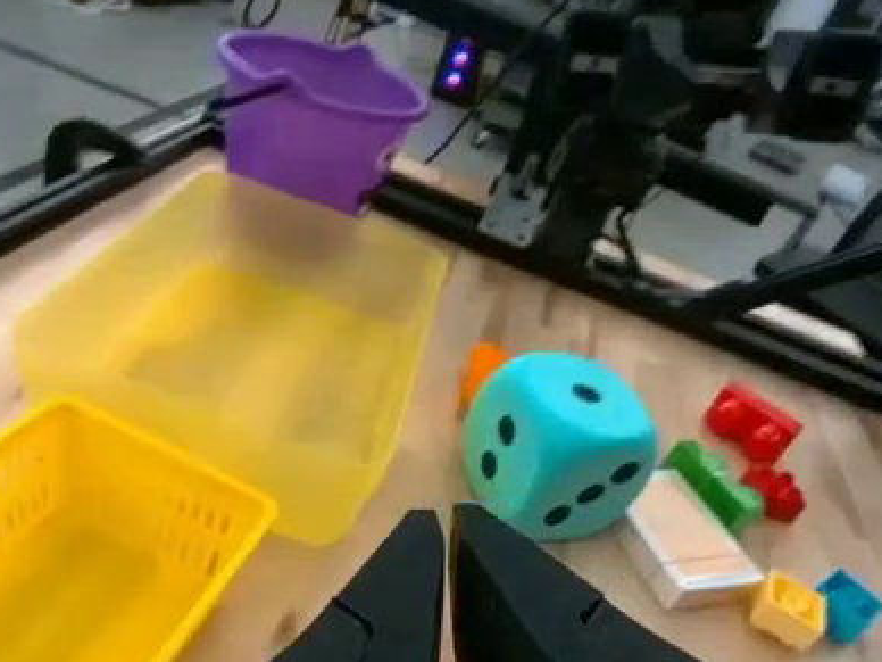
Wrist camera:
- What is the separation between the fingertips and the teal die at (560, 435) (centimetres)?
- About 27.6 cm
- How far should the end effector advance along its axis to be level with the yellow basket at (39, 574) (centimetres)?
- About 17.7 cm
- how far do my fingers have to go to hit the blue brick at (853, 606), each way
Measure in centimetres.
- Right 26.7 cm; down 19.8 cm; forward 26.5 cm
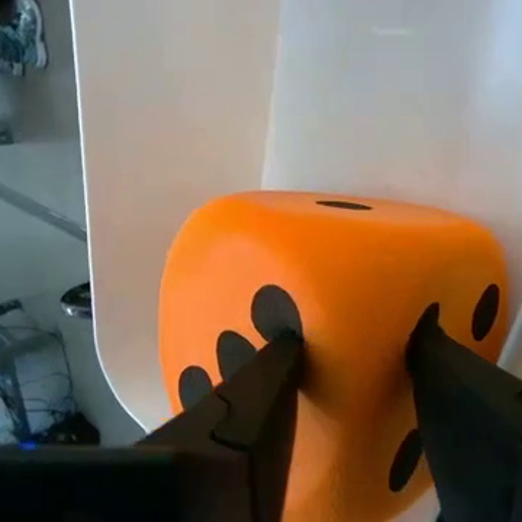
- What is the separation between the fingertips and the orange dotted die at (328, 267) (centimetres)?
- About 2.5 cm
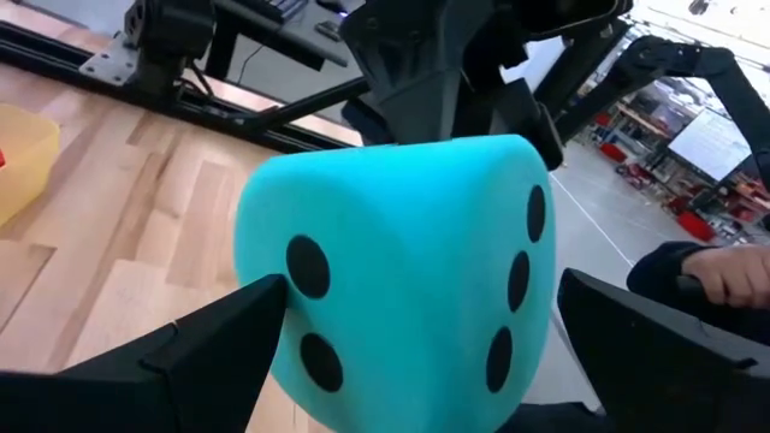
- What is the separation between the fingertips and the teal die (centimetres)?
- About 3.2 cm
